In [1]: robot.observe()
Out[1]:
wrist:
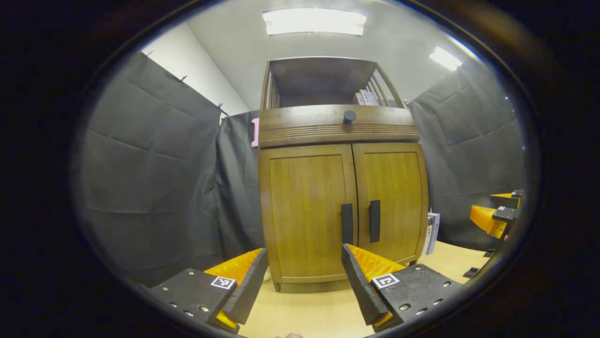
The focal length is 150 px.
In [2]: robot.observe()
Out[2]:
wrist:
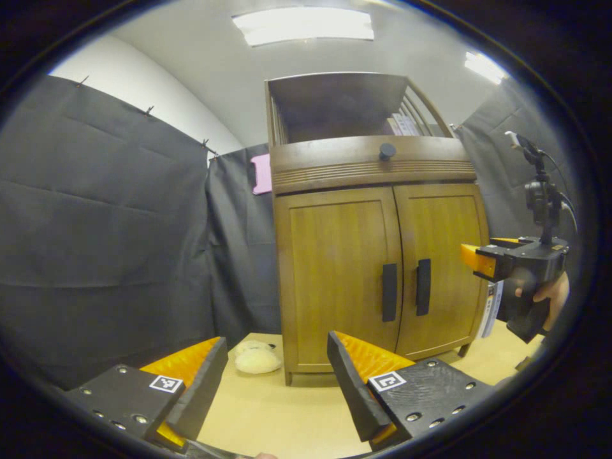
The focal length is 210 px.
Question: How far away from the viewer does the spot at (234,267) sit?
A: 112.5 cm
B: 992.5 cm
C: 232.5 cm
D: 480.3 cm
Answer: A

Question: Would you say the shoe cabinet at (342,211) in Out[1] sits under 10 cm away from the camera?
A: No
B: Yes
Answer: A

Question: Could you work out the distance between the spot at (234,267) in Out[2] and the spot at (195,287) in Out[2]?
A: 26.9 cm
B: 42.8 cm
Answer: A

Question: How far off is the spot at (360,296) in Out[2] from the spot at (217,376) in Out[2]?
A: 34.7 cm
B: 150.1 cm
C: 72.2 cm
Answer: A

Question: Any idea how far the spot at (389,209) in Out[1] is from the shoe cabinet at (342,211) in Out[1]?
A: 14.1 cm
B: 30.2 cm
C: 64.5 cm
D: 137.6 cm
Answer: A

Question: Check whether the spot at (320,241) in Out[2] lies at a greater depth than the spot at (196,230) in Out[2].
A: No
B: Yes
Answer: A

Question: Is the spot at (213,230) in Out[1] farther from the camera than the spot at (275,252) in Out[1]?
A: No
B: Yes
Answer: B

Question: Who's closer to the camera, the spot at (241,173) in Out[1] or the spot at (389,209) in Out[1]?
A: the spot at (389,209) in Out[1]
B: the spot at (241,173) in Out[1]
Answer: A

